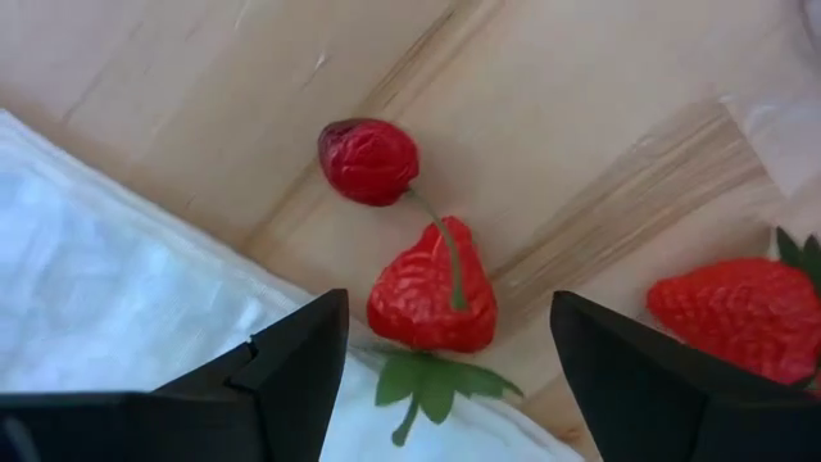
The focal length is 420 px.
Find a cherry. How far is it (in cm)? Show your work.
Location: (370, 162)
Edge pixels: (320, 162), (418, 162)
Apparent size = 418 − 320 = 98 px
Actual size ≈ 2.3 cm
Distance from the camera = focal length × actual size / apparent size = 420 × 2.3 / 98 = 9.9 cm
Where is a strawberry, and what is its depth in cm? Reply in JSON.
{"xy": [431, 291], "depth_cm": 10.2}
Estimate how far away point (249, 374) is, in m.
0.063
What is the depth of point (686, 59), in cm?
10.0
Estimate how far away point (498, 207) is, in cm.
11.2
